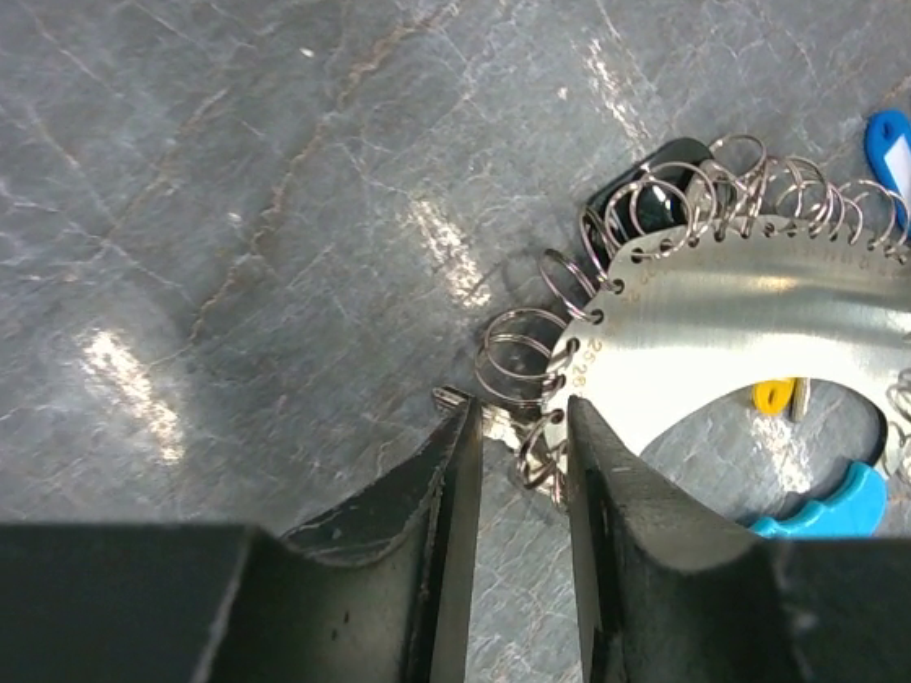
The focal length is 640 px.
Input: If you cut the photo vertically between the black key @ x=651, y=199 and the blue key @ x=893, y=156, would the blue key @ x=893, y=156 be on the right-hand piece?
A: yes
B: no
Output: A: yes
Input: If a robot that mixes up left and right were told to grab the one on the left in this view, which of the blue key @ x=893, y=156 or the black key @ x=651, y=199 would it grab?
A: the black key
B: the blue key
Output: B: the blue key
